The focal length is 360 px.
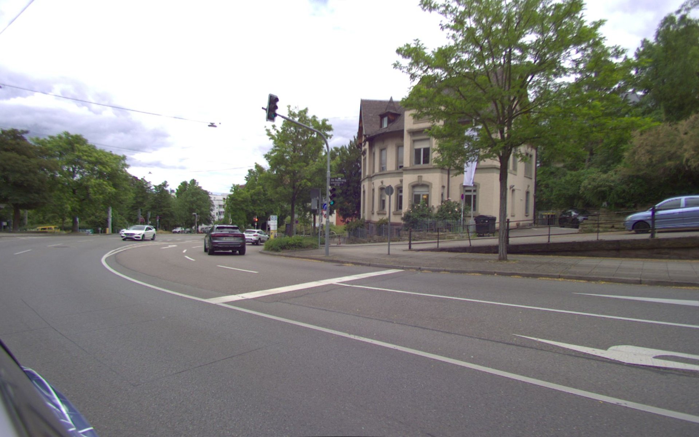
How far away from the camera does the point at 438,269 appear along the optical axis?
11267 millimetres

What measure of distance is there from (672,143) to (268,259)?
20106mm

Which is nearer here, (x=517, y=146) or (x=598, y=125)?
(x=598, y=125)

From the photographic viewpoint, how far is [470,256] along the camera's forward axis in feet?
45.0

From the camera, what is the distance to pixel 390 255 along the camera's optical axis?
15.5 metres

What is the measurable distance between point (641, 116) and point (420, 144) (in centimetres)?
1951

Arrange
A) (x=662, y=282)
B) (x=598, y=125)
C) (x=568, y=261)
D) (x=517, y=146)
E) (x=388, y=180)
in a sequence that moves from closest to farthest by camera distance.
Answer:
(x=662, y=282), (x=598, y=125), (x=568, y=261), (x=517, y=146), (x=388, y=180)

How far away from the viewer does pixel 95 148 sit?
45.2 m

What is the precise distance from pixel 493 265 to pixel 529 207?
28359 mm

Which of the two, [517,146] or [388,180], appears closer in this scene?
[517,146]

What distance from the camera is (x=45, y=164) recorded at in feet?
127

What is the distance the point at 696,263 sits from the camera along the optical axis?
9.63 m

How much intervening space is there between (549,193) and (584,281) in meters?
37.5

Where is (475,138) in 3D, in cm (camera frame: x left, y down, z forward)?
(-501, -290, 1384)

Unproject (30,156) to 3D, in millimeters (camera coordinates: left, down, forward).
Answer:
(33784, -6433, 39182)

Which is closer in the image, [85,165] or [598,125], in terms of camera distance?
[598,125]

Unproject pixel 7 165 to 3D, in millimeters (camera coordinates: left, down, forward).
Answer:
(34663, -5148, 37418)

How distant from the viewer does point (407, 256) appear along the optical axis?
14.6m

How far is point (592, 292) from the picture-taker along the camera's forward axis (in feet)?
24.3

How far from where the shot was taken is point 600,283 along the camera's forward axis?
27.4 ft

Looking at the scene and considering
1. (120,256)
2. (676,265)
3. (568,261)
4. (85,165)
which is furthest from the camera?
(85,165)

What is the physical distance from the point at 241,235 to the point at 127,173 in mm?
36414

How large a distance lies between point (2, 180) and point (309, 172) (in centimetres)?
3777
